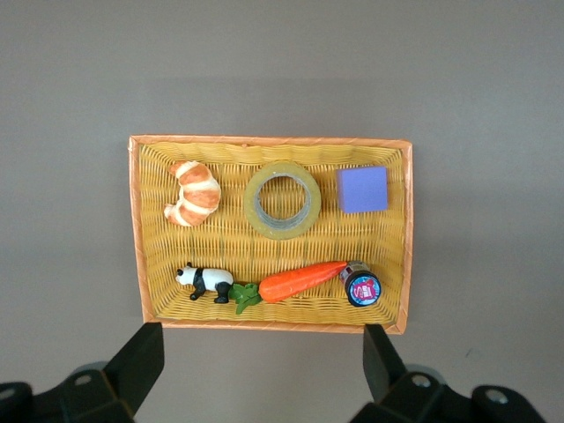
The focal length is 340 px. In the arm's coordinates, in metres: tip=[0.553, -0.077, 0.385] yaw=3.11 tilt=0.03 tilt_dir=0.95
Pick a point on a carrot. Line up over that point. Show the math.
Carrot: at (277, 286)
Where the gripper would land: (281, 232)
Offset right in the image: about -0.009 m
Offset up in the image: about -0.086 m
Image right, in the arm's axes = (cos(yaw), sin(yaw)) = (cos(3.11), sin(3.11)) = (-1.000, 0.032)
Image up, in the arm's axes = (-sin(yaw), cos(yaw)) = (-0.032, -1.000)
Move = offset right * image right + offset up * image up = -0.009 * (-1.000, 0.032) + (-0.086) * (-0.032, -1.000) = (0.012, 0.086) m
Goal = tip + move = (0.553, -0.077) + (0.012, 0.086) = (0.565, 0.009) m
Length of the move = sqrt(0.012^2 + 0.086^2) = 0.087 m
Lined up to begin with (within 0.02 m)? 0.087 >= 0.02, so no
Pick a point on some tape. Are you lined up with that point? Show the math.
Tape: at (269, 226)
Where the gripper would land: (281, 232)
Offset right in the image: about -0.018 m
Offset up in the image: about 0.008 m
Image right, in the arm's axes = (cos(yaw), sin(yaw)) = (cos(3.11), sin(3.11)) = (-1.000, 0.032)
Image up, in the arm's axes = (-sin(yaw), cos(yaw)) = (-0.032, -1.000)
Move = offset right * image right + offset up * image up = -0.018 * (-1.000, 0.032) + 0.008 * (-0.032, -1.000) = (0.018, -0.009) m
Goal = tip + move = (0.553, -0.077) + (0.018, -0.009) = (0.571, -0.086) m
Length of the move = sqrt(0.018^2 + (-0.009)^2) = 0.02012 m
Lined up (within 0.02 m)? 0.02012 >= 0.02, so no
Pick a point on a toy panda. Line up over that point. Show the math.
Toy panda: at (212, 279)
Where the gripper would land: (281, 232)
Offset right in the image: about -0.110 m
Offset up in the image: about -0.078 m
Image right, in the arm's axes = (cos(yaw), sin(yaw)) = (cos(3.11), sin(3.11)) = (-1.000, 0.032)
Image up, in the arm's axes = (-sin(yaw), cos(yaw)) = (-0.032, -1.000)
Move = offset right * image right + offset up * image up = -0.110 * (-1.000, 0.032) + (-0.078) * (-0.032, -1.000) = (0.112, 0.074) m
Goal = tip + move = (0.553, -0.077) + (0.112, 0.074) = (0.665, -0.003) m
Length of the move = sqrt(0.112^2 + 0.074^2) = 0.134 m
Lined up to begin with (within 0.02 m)? 0.134 >= 0.02, so no
